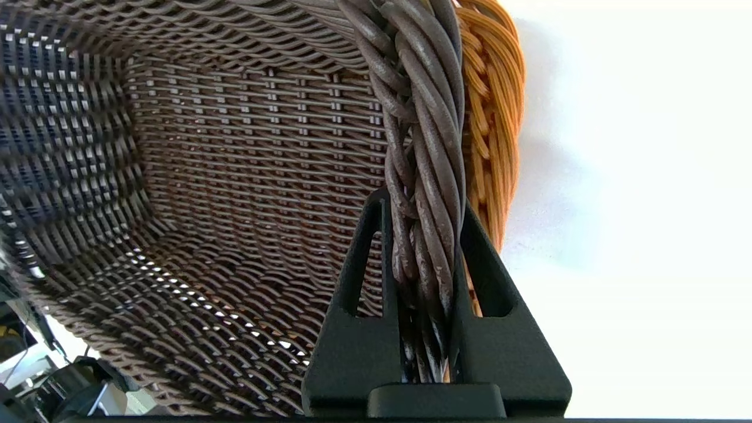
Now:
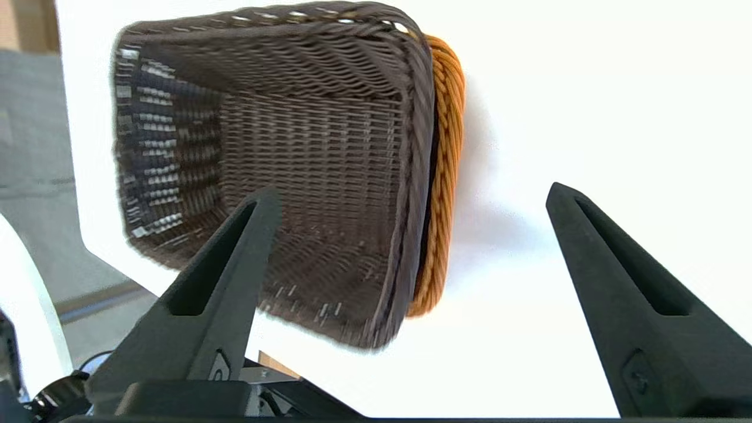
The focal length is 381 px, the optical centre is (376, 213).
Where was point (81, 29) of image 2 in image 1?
out of view
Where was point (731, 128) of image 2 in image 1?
out of view
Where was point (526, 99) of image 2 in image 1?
[647, 25]
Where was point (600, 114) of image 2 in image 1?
out of view
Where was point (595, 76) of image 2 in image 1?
out of view
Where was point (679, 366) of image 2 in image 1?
on the gripper
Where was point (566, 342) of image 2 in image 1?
[664, 380]
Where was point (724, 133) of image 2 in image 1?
out of view
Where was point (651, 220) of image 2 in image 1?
out of view
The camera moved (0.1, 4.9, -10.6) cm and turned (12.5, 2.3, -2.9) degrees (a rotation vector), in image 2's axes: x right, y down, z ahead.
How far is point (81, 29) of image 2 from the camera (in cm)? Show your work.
Match in image 1: out of view, so can't triangulate
Depth ≈ 59.6 cm
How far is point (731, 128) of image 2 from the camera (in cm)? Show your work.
Match in image 1: out of view, so can't triangulate
Depth ≈ 23.5 cm
